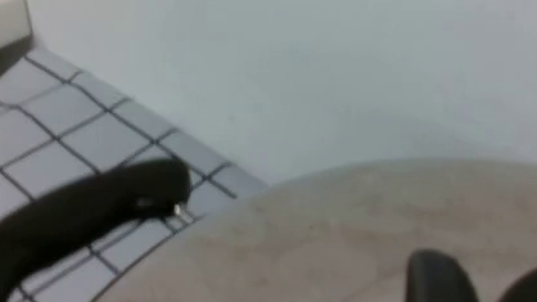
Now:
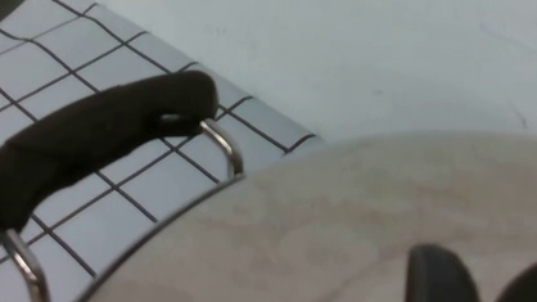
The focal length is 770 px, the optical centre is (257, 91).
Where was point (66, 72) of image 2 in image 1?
[49, 139]
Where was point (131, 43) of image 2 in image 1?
[115, 110]
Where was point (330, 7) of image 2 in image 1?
[303, 81]
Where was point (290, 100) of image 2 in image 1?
[266, 168]
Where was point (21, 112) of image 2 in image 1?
[4, 178]
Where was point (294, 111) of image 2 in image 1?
[270, 178]
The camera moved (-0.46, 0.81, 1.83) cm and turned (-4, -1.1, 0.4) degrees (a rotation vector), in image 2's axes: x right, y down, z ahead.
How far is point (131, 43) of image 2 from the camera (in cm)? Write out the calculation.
In image 1: (115, 110)
Lens distortion: small
Without the rotation = (115, 110) rotated by (4, 1.1, -0.4) degrees = (130, 57)
Parallax in y = 57 − 43 = 14 px
Pixels from centre = 57 − 91 = -34 px
Depth = (focal length × move down − pixels from centre × move ahead) / parallax = (770 × 0.81 − (-34) × 1.83) / 14 = (623.7 − (-62.22)) / 14 = 685.92 / 14 = 49.0 cm
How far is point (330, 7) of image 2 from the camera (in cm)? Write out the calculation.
In image 1: (303, 81)
Lens distortion: small
Without the rotation = (303, 81) rotated by (4, 1.1, -0.4) degrees = (318, 27)
Parallax in y = 27 − 7 = 20 px
Pixels from centre = 27 − 91 = -64 px
Depth = (focal length × move down − pixels from centre × move ahead) / parallax = (770 × 0.81 − (-64) × 1.83) / 20 = (623.7 − (-117.12)) / 20 = 740.82 / 20 = 37.0 cm
